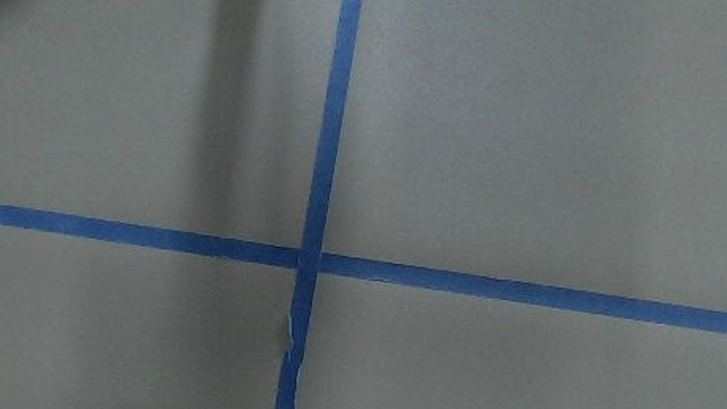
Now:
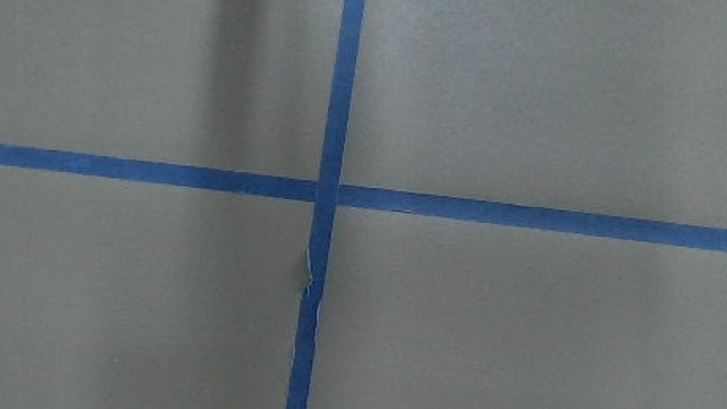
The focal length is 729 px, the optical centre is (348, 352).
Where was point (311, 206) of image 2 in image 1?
[293, 272]
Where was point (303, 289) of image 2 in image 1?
[284, 353]
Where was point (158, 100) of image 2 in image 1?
[147, 165]
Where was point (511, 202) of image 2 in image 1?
[486, 275]
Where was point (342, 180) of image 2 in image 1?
[324, 249]
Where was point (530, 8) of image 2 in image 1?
[507, 90]
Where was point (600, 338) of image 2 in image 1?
[567, 407]
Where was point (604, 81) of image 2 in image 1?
[576, 162]
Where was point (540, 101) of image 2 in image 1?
[514, 179]
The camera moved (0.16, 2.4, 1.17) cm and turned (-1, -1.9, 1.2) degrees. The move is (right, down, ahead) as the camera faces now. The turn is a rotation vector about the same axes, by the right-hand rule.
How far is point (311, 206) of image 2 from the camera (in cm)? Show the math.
In image 1: (293, 272)
Lens distortion: small
Corrected for the turn = (293, 272) rotated by (1, 1.9, -1.2) degrees = (315, 260)
Parallax in y = 260 - 206 = 54 px
Pixels from centre = 260 - 352 = -92 px
Depth = (focal length · move down - pixels from centre · move ahead) / parallax = (729 · 2.4 - (-92) · 1.17) / 54 = (1749.6 - (-107.64)) / 54 = 1857.24 / 54 = 34.4 cm
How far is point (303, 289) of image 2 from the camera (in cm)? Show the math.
In image 1: (284, 353)
Lens distortion: small
Corrected for the turn = (284, 353) rotated by (1, 1.9, -1.2) degrees = (308, 341)
Parallax in y = 341 - 289 = 52 px
Pixels from centre = 341 - 352 = -11 px
Depth = (focal length · move down - pixels from centre · move ahead) / parallax = (729 · 2.4 - (-11) · 1.17) / 52 = (1749.6 - (-12.87)) / 52 = 1762.47 / 52 = 33.9 cm
